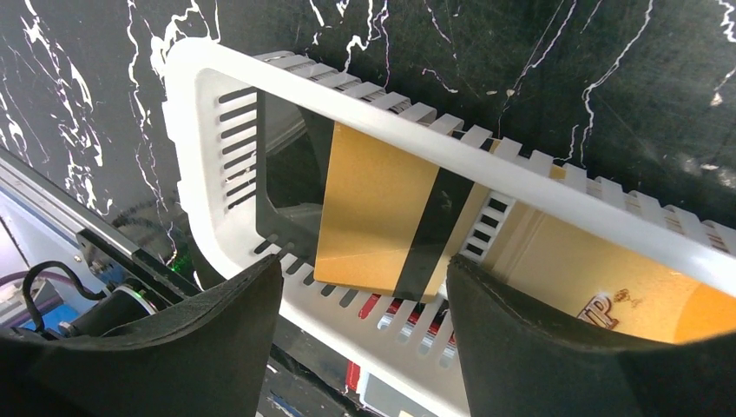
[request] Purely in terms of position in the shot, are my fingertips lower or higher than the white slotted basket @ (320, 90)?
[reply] Lower
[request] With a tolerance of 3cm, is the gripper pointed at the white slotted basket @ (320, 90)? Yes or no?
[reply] No
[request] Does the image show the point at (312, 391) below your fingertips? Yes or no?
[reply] Yes
